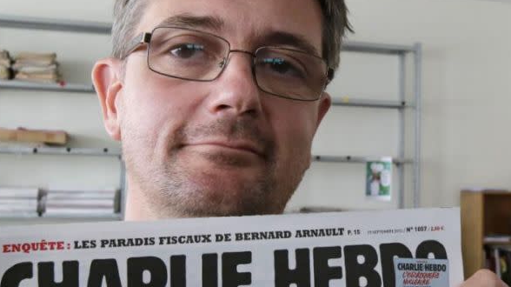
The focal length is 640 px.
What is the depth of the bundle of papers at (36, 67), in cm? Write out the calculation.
Endpoints: (11, 68), (59, 68)
Physical span ≈ 28.6 cm
Span in pixels = 59 - 11 = 48 px
Distance from the camera = focal length · physical span / span in pixels = 640 · 28.6 / 48 = 381.3 cm
